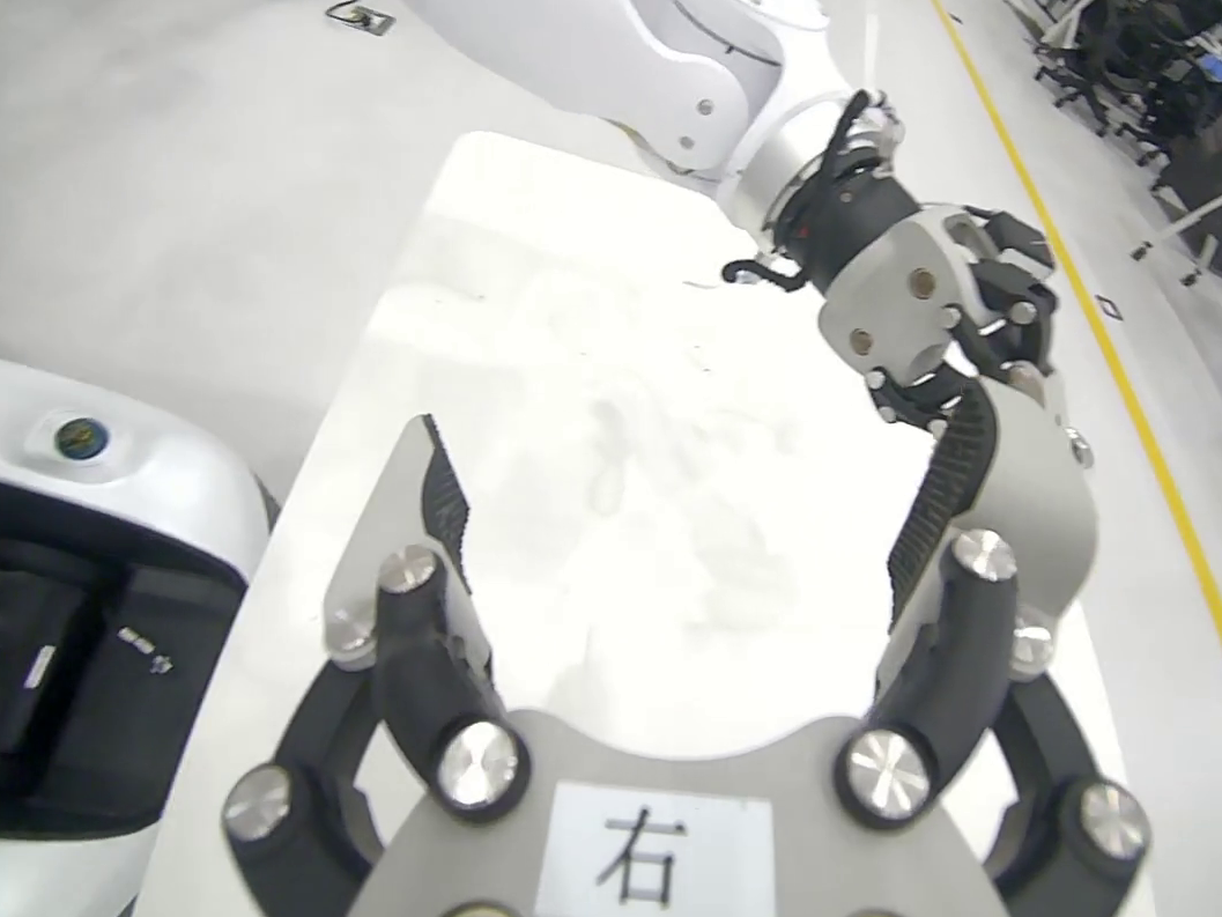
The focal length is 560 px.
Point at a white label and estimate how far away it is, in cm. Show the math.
Pixel: (632, 859)
Endpoints: (545, 851), (773, 872)
Size in the image = √((773 - 545)² + (872 - 851)²) = 229 px
Physical size ≈ 2.3 cm
Distance from the camera = focal length · physical size / size in the image = 560 · 2.3 / 229 = 5.6 cm
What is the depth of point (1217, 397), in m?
2.307
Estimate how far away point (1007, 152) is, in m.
2.939
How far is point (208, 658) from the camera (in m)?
0.588
